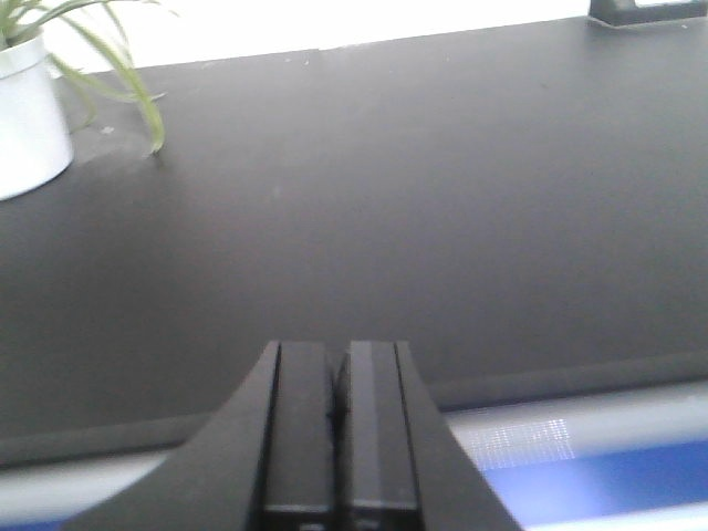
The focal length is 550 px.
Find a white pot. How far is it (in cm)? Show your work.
Position in the image: (24, 123)
Edge pixels: (37, 35), (37, 187)
Span in pixels = 187 − 35 = 152 px
Physical span ≈ 14.2 cm
Depth = focal length × physical span ÷ span in pixels = 550 × 14.2 ÷ 152 = 51.4 cm
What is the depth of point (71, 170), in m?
0.576
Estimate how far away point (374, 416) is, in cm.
9.1
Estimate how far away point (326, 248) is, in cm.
40.2
